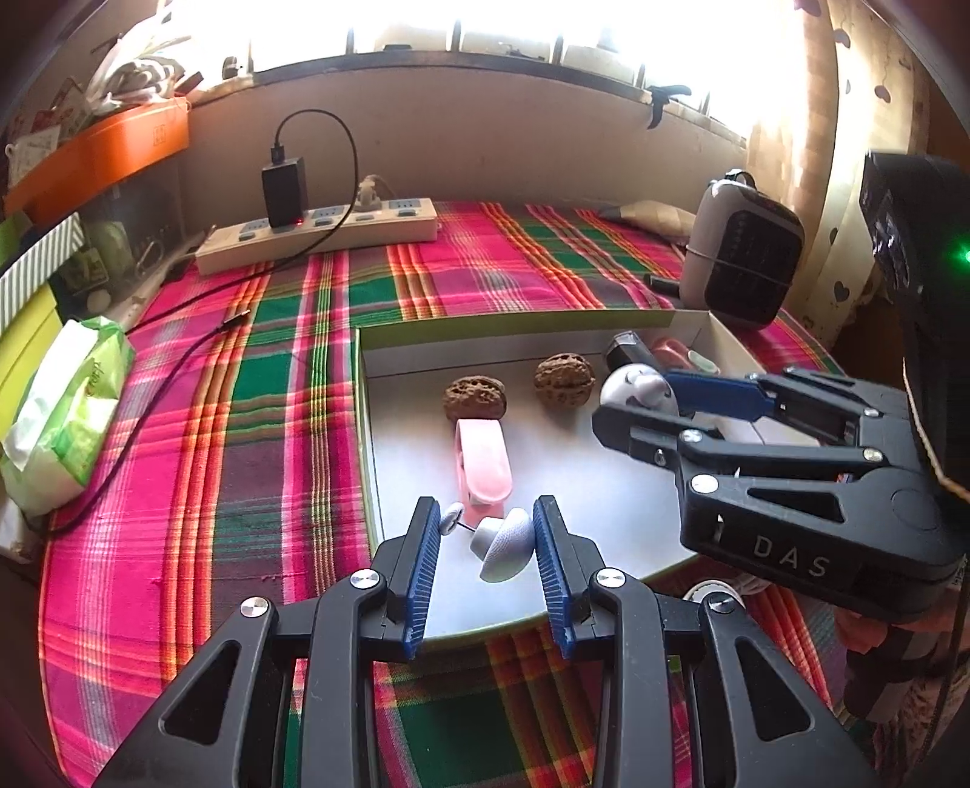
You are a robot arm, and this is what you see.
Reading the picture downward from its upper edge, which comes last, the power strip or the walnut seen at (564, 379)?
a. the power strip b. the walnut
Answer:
b. the walnut
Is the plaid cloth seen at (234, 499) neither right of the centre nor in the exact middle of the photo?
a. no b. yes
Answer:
b. yes
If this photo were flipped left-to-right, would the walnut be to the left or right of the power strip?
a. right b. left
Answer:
b. left
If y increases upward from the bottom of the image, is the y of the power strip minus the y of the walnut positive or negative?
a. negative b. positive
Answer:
b. positive
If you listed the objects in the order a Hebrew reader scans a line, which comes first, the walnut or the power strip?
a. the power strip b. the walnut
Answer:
b. the walnut
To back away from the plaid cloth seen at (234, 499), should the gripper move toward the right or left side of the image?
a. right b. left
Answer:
a. right
